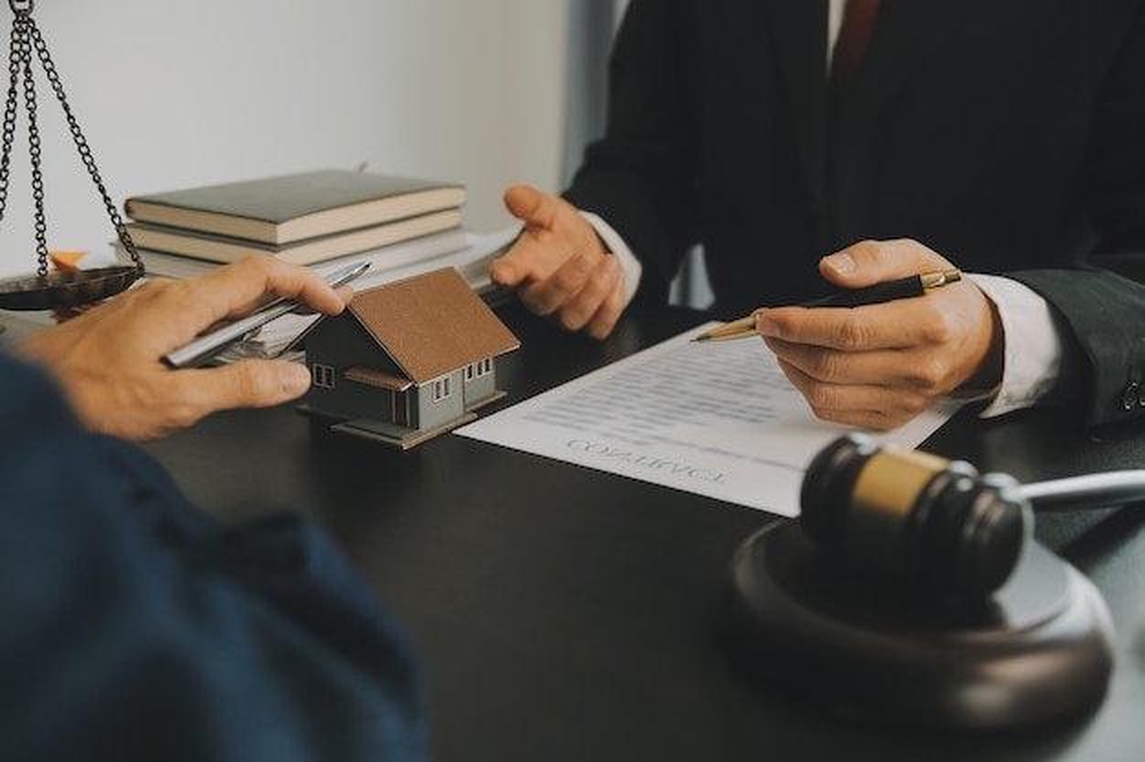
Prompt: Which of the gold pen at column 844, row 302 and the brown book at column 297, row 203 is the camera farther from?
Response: The brown book

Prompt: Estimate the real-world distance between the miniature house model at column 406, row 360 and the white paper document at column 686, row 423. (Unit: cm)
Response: About 13.4 cm

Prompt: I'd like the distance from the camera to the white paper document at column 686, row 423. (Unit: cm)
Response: About 82.8 cm

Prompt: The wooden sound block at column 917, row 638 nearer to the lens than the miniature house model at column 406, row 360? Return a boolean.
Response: True

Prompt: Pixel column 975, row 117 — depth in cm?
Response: About 114.1 cm

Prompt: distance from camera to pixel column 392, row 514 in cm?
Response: About 72.3 cm

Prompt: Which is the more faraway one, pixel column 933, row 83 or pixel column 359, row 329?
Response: Pixel column 933, row 83

